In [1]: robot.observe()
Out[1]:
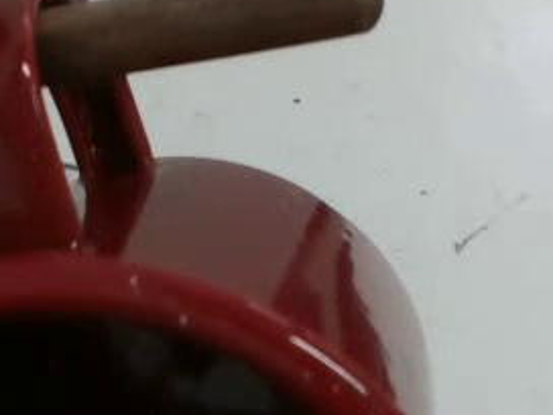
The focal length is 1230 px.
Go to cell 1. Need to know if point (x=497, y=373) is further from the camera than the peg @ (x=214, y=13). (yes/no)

Yes

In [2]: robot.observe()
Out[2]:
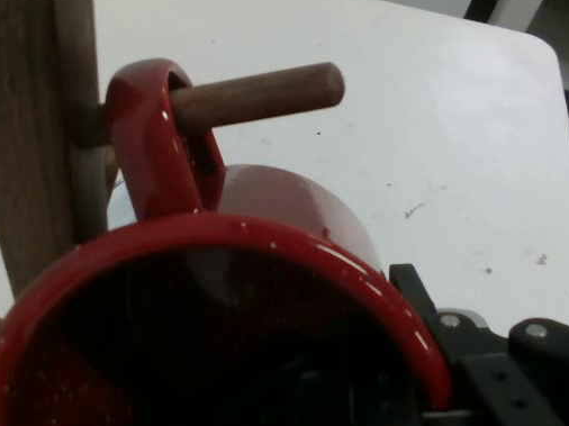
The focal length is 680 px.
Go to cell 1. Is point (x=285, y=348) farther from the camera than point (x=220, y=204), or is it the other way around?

It's point (x=220, y=204).

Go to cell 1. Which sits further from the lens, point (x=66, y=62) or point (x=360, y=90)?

That's point (x=360, y=90).

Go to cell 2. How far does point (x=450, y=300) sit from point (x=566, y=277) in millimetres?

Roughly 99 mm.

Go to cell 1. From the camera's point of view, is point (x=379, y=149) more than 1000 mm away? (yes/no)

No

